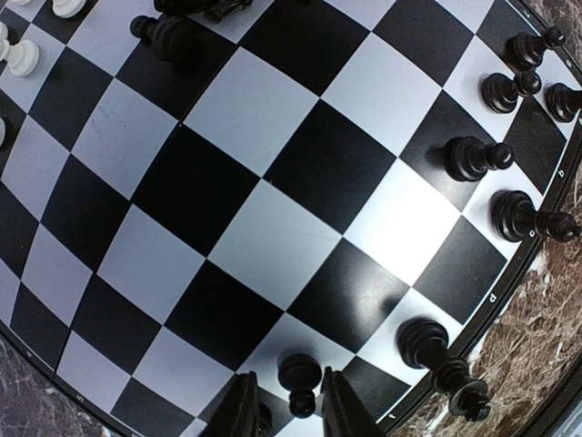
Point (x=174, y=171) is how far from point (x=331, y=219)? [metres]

About 0.053 metres, straight-line.

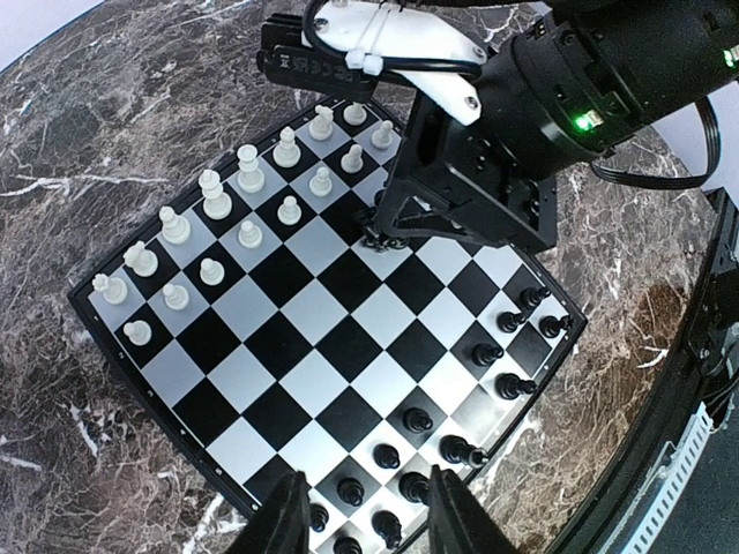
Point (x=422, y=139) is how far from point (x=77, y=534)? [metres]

About 0.335 metres, straight-line.

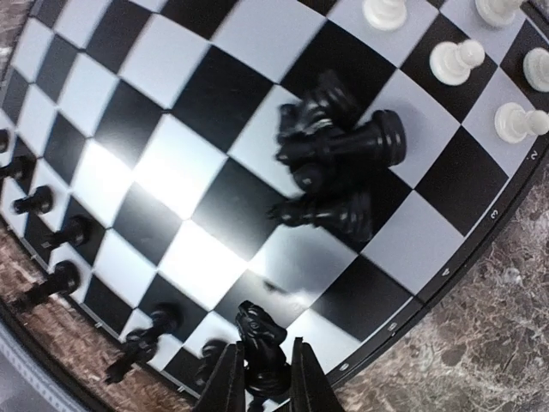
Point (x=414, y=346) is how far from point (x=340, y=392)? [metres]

About 0.053 metres, straight-line.

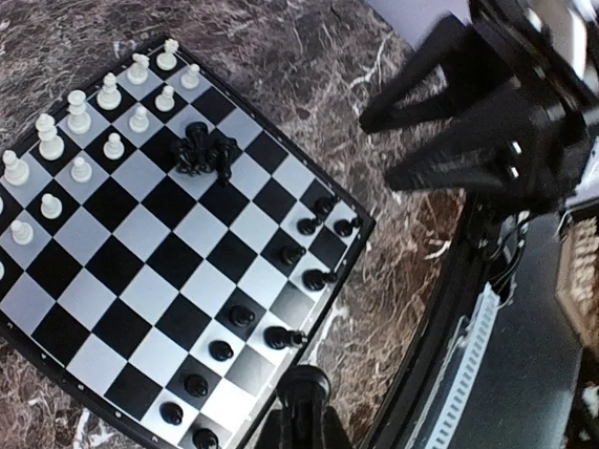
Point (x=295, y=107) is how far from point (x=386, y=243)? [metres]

About 0.173 metres, straight-line.

